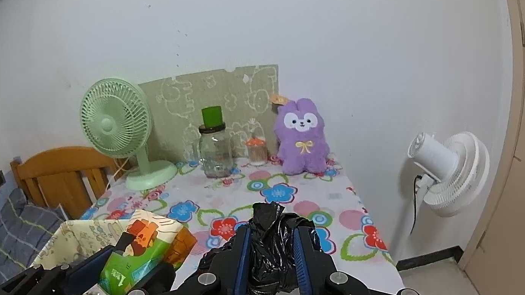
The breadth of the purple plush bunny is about 12 centimeters.
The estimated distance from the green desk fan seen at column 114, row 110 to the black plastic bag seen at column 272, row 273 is 52 centimeters.
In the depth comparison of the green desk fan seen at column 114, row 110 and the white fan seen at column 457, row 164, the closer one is the green desk fan.
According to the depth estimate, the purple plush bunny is 59 centimeters from the camera.
